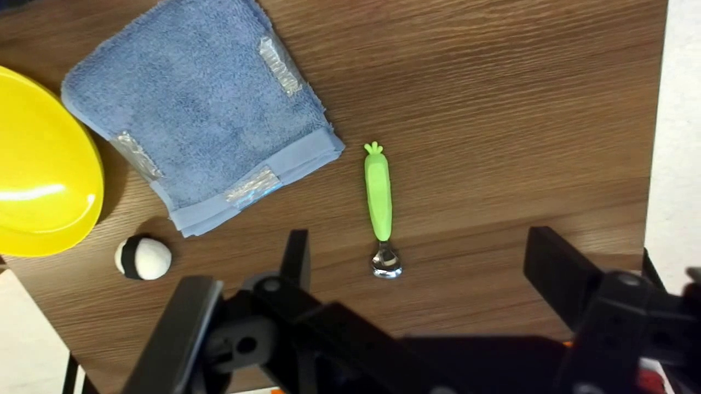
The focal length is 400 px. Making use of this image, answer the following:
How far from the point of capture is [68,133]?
344 millimetres

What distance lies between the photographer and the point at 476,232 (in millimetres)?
383

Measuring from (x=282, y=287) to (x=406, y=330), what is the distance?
36.2cm

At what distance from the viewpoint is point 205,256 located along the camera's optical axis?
400 mm

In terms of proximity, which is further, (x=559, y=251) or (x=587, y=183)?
(x=587, y=183)

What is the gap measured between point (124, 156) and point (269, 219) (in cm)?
13.6

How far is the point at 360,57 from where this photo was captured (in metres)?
0.314

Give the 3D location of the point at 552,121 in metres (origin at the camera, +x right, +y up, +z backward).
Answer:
(0.168, 0.064, -0.335)

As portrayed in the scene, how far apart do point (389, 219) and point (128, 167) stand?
0.238 metres

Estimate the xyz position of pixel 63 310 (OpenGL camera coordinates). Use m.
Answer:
(-0.313, -0.122, -0.438)

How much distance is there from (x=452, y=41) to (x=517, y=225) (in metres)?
0.181

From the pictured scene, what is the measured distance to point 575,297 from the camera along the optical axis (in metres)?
0.121

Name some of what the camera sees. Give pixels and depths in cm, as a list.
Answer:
- spoon [378, 197]: 35.2 cm
- folded blue cloth [202, 98]: 31.9 cm

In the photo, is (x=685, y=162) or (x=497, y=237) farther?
(x=685, y=162)

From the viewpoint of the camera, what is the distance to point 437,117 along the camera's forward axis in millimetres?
334

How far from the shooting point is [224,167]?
0.337 meters

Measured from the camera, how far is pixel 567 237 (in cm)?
38.5

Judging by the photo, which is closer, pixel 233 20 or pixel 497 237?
pixel 233 20
